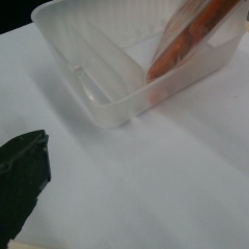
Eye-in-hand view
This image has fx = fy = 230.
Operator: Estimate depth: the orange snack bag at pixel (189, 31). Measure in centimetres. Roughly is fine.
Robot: Roughly 22 centimetres
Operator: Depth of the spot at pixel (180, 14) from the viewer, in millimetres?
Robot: Roughly 292 millimetres
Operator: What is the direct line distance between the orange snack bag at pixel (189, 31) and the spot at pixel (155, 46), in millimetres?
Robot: Roughly 131 millimetres
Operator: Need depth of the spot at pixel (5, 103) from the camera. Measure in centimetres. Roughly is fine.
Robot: Roughly 30 centimetres
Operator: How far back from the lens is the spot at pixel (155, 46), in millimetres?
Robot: Roughly 348 millimetres
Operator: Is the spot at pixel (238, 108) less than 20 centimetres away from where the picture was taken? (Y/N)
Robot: N
